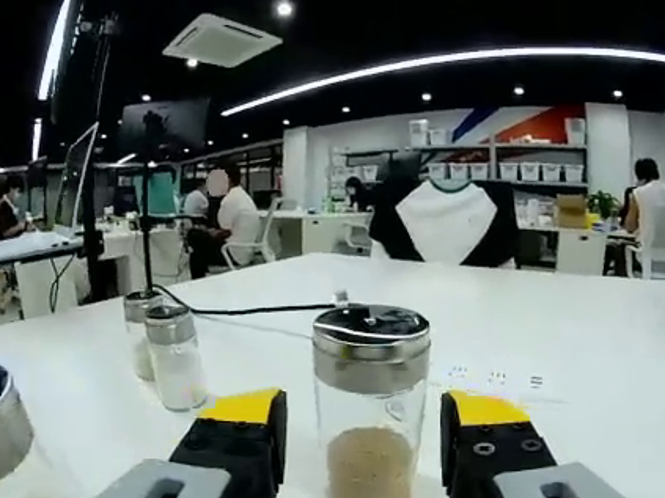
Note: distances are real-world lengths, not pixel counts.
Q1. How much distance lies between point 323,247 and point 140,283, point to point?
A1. About 2.00 m

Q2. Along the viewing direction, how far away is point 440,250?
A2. About 0.96 m

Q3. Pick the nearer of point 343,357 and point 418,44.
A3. Point 343,357

